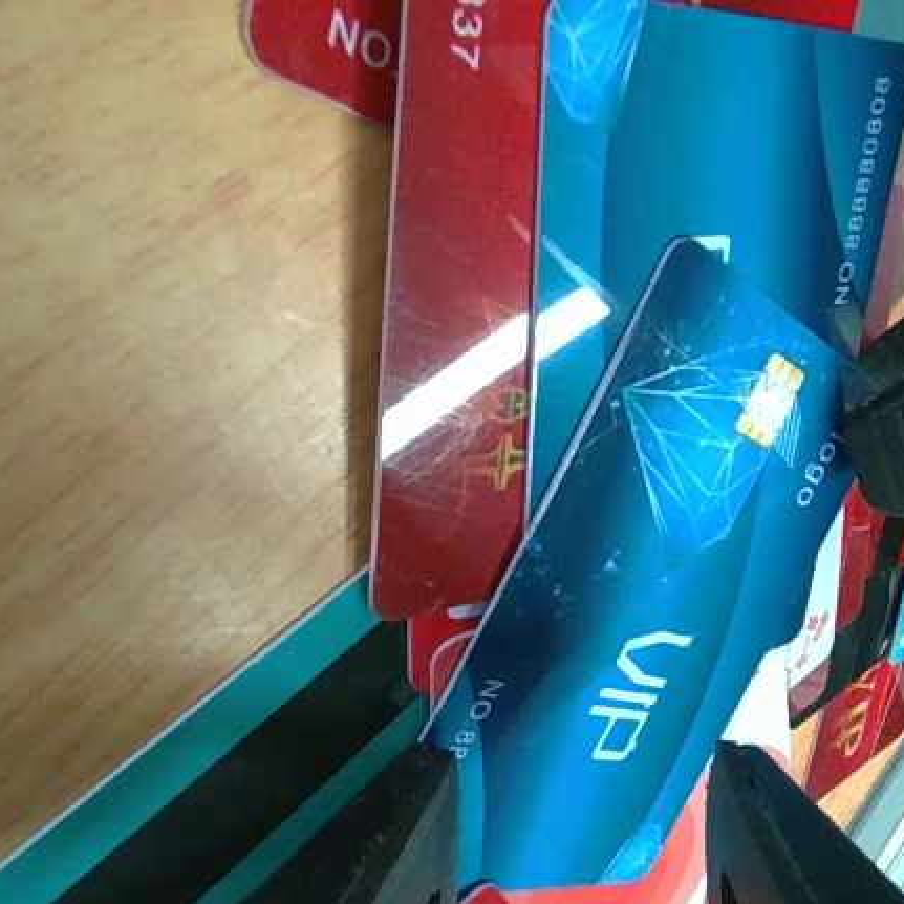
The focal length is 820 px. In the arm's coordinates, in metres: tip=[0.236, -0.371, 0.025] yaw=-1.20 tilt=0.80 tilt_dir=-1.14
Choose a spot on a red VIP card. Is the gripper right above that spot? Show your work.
Red VIP card: at (334, 47)
Where the gripper would land: (523, 745)
Gap right in the picture ≈ -0.016 m
Gap up in the picture ≈ 0.076 m
Picture right, in the arm's axes = (cos(yaw), sin(yaw)) = (cos(-1.20), sin(-1.20)) = (0.362, -0.932)
Picture up, in the arm's axes = (-sin(yaw), cos(yaw)) = (0.932, 0.362)
Move = gap right × picture right + gap up × picture up = -0.016 × (0.362, -0.932) + 0.076 × (0.932, 0.362) = (0.065, 0.042) m
New position = tip + move = (0.236, -0.371) + (0.065, 0.042) = (0.301, -0.329) m
Distance to move = √(0.065² + 0.042²) = 0.077 m
Lined up (within 0.02 m)? 0.077 ≥ 0.02, so no
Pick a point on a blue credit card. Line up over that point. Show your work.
Blue credit card: at (659, 575)
Where the gripper would land: (523, 745)
Gap right in the picture ≈ 0.020 m
Gap up in the picture ≈ 0.018 m
Picture right, in the arm's axes = (cos(yaw), sin(yaw)) = (cos(-1.20), sin(-1.20)) = (0.362, -0.932)
Picture up, in the arm's axes = (-sin(yaw), cos(yaw)) = (0.932, 0.362)
Move = gap right × picture right + gap up × picture up = 0.020 × (0.362, -0.932) + 0.018 × (0.932, 0.362) = (0.024, -0.012) m
New position = tip + move = (0.236, -0.371) + (0.024, -0.012) = (0.260, -0.383) m
Distance to move = √(0.024² + (-0.012)²) = 0.027 m
Lined up before moving (within 0.02 m)? 0.027 ≥ 0.02, so no
